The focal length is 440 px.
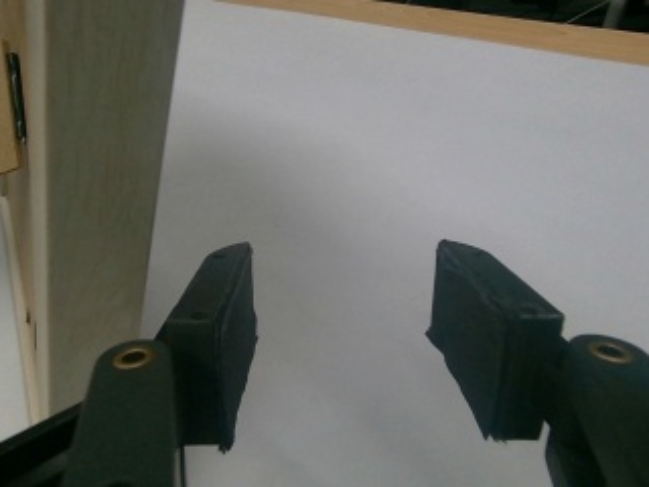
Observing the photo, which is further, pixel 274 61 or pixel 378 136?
pixel 274 61

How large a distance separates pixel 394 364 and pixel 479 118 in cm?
19.3

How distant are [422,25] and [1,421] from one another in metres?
0.46

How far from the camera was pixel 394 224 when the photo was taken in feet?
0.82

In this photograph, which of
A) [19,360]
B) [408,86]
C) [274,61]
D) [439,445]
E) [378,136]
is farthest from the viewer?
[274,61]

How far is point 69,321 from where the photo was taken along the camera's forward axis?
104 millimetres

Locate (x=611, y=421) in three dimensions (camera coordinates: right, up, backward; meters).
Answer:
(0.035, -0.022, -0.055)

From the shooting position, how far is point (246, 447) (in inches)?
6.96

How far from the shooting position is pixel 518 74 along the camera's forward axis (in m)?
0.34

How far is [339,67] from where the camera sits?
38.0 cm

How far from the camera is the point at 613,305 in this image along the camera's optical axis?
0.20 meters

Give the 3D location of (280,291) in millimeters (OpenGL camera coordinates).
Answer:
(-23, -25, -227)

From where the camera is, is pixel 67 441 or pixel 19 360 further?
pixel 19 360

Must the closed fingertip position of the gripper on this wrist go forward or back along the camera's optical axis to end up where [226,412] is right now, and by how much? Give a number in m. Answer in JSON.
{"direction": "back", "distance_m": 0.039}

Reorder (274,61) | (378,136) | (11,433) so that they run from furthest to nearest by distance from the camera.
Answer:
(274,61)
(378,136)
(11,433)

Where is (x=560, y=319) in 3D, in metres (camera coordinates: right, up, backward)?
(0.037, -0.012, -0.071)

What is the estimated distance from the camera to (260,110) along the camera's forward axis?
34.9 centimetres

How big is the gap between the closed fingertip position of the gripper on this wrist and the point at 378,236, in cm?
13.5

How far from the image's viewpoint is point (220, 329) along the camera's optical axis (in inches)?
2.76

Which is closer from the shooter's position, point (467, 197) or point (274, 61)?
point (467, 197)

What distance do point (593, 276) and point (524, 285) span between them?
0.16 metres

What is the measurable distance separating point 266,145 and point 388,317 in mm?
167

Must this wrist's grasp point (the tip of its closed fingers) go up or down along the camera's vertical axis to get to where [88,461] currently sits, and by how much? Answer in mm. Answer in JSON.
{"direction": "down", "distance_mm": 18}

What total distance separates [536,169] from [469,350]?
0.707ft

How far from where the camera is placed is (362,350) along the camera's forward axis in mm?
200

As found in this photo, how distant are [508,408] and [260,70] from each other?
38.2 centimetres

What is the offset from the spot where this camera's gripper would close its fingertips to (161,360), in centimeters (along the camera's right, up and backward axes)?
(-2.9, -1.1, 4.8)
